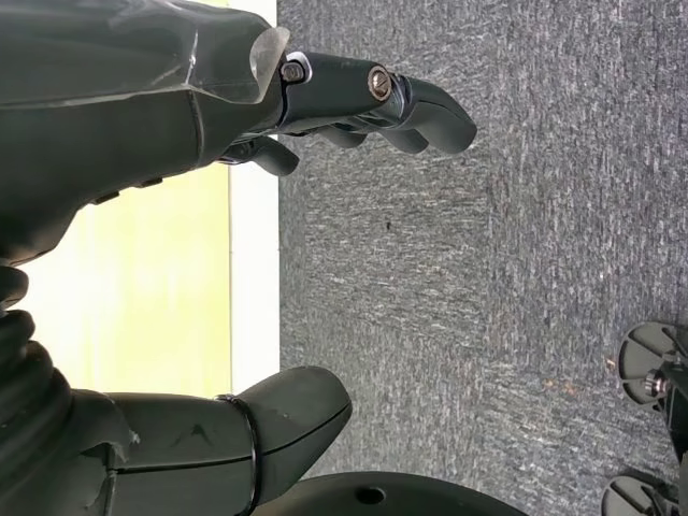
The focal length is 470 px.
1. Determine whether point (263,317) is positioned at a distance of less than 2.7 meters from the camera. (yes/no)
Yes
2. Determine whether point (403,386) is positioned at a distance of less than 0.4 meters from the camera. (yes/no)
No
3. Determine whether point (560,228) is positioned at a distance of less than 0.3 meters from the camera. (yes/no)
No
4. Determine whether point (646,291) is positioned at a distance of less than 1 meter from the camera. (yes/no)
Yes
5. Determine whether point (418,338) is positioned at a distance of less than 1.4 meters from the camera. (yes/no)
Yes
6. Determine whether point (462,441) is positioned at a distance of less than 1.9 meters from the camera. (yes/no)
Yes
